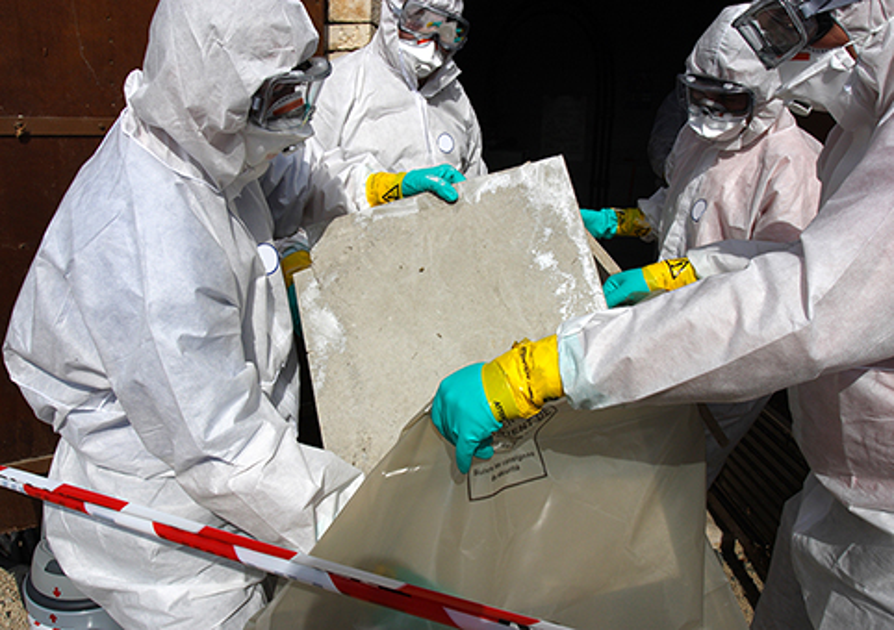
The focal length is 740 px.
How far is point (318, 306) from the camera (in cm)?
105.2
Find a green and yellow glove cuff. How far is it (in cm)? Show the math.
Position in the image: (522, 378)
Edges: (492, 410), (557, 345)
Size in the image = √((557 − 492)² + (410 − 345)²) = 92 px
Real size ≈ 10.5 cm
Distance from the camera = focal length × real size / size in the image = 740 × 10.5 / 92 = 84.5 cm
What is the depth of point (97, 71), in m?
1.416
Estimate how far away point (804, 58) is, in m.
0.960
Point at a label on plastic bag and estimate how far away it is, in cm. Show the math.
Position in the image: (510, 458)
Edges: (473, 499), (555, 408)
Size in the image = √((555 − 473)² + (499 − 408)²) = 122 px
Real size ≈ 14.9 cm
Distance from the camera = focal length × real size / size in the image = 740 × 14.9 / 122 = 90.4 cm
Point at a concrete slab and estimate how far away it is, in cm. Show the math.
Position in the image: (436, 295)
Edges: (314, 388), (574, 195)
Size in the image = √((574 − 314)² + (388 − 195)²) = 324 px
Real size ≈ 46.6 cm
Distance from the camera = focal length × real size / size in the image = 740 × 46.6 / 324 = 106.4 cm
